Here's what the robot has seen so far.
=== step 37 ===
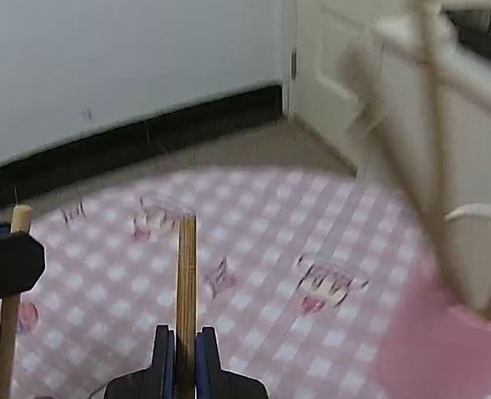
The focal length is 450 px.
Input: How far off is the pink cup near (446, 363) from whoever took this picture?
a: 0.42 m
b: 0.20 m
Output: b
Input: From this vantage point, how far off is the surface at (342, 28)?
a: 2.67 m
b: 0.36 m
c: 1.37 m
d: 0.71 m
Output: c
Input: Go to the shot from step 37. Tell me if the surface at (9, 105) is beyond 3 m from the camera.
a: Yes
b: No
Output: b
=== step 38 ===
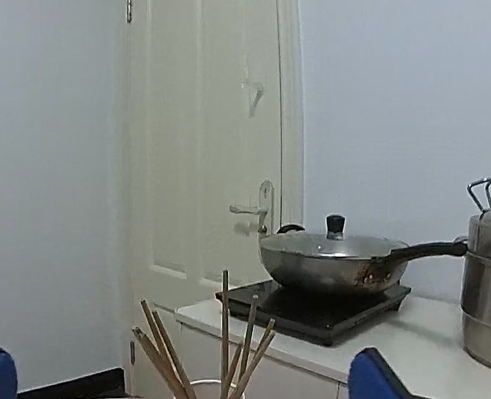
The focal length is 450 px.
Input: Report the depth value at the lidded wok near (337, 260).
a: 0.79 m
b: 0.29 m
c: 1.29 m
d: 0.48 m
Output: a
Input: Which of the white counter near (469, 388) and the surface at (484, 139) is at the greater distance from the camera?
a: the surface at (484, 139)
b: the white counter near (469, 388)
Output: a
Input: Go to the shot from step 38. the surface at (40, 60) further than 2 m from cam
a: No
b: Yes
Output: a
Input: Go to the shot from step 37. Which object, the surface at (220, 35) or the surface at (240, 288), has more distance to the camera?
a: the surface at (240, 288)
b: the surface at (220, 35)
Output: b
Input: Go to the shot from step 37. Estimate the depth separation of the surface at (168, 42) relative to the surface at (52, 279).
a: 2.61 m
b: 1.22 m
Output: b
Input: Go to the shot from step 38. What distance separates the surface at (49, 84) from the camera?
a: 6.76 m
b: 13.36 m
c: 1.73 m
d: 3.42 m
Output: c
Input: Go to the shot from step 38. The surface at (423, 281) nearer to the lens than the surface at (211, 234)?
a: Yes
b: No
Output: a
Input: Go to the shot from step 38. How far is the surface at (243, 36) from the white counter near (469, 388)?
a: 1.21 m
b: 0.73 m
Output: a
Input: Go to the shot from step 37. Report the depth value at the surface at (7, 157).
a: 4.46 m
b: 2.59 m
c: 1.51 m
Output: c
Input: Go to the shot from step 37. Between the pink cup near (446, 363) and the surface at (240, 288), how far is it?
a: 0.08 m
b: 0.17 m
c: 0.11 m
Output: b
